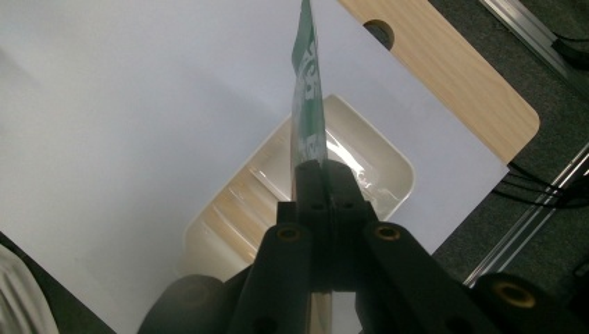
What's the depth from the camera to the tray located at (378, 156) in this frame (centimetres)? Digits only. 34.8
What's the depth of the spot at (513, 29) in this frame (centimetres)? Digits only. 104.7
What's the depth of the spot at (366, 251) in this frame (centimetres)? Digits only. 7.0
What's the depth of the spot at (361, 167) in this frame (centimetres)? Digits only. 37.7
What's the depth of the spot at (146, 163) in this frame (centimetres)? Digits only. 37.7
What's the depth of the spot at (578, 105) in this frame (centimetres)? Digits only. 106.5
